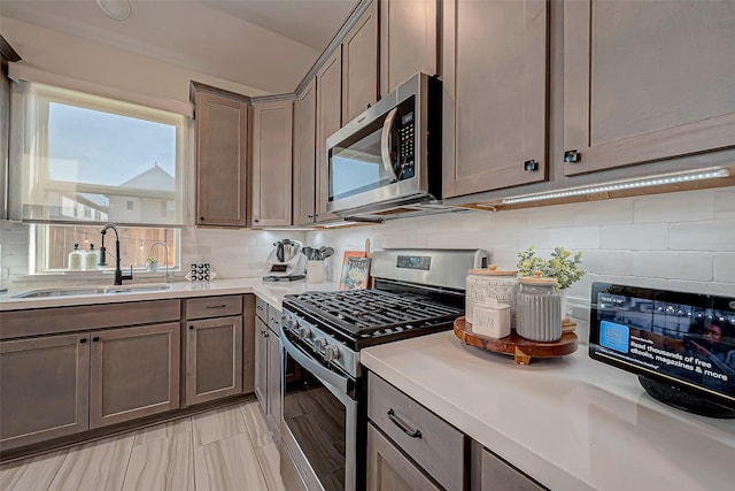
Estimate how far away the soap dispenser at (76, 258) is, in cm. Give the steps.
Edges: (76, 242), (75, 270)
Actual size ≈ 21.2 cm
Apparent size = √((76 - 75)² + (270 - 242)²) = 28 px
Focal length ≈ 310 px
Distance from the camera = focal length · actual size / apparent size = 310 · 21.2 / 28 = 234.7 cm
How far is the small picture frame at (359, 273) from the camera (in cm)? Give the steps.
Edges: (354, 250), (354, 288)
Actual size ≈ 26.0 cm
Apparent size = 288 - 250 = 38 px
Distance from the camera = focal length · actual size / apparent size = 310 · 26.0 / 38 = 212.1 cm
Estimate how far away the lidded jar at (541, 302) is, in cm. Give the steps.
Edges: (538, 272), (538, 342)
Actual size ≈ 18.9 cm
Apparent size = 342 - 272 = 70 px
Distance from the camera = focal length · actual size / apparent size = 310 · 18.9 / 70 = 83.7 cm
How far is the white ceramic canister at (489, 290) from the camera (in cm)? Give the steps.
Edges: (512, 269), (512, 328)
Actual size ≈ 18.1 cm
Apparent size = 328 - 269 = 59 px
Distance from the camera = focal length · actual size / apparent size = 310 · 18.1 / 59 = 95.1 cm
